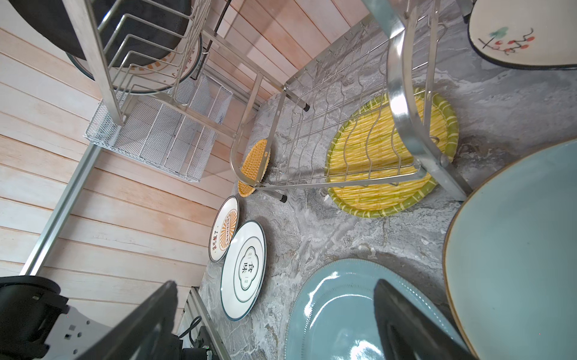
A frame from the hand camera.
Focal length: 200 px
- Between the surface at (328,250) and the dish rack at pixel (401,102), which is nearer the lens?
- The dish rack at pixel (401,102)
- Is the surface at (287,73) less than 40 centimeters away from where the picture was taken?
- No
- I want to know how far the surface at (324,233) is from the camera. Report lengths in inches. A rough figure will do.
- 13 inches
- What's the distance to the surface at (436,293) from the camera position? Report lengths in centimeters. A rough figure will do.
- 19 centimeters
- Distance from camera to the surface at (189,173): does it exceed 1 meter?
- No
